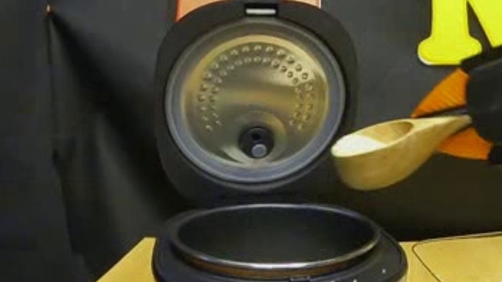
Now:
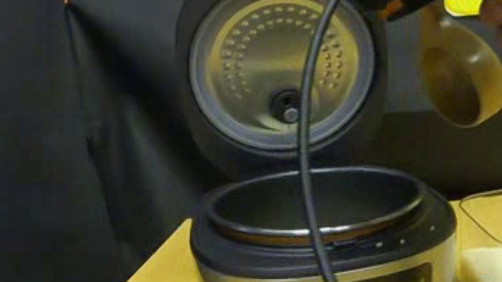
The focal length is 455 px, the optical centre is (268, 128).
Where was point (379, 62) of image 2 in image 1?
[348, 108]
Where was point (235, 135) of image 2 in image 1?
[201, 164]
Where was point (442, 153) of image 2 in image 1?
[397, 199]
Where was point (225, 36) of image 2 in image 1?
[203, 68]
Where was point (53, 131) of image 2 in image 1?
[21, 138]
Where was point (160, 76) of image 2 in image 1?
[133, 97]
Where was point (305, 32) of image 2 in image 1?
[281, 71]
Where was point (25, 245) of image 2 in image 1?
out of view
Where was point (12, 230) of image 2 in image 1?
out of view
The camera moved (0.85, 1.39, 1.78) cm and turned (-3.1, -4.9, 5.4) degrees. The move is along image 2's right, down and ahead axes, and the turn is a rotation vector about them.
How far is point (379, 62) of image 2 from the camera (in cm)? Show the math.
Match in image 1: (348, 108)
Lens distortion: too large to triangulate
Estimated depth ≈ 44.9 cm
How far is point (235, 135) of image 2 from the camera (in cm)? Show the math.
Match in image 1: (201, 164)
Lens distortion: small
Corrected for the turn = (201, 164) rotated by (3.1, 4.9, -5.4) degrees = (243, 143)
Shift in x = 243 - 235 = 8 px, too small to triangulate
Estimated depth ≈ 46.6 cm
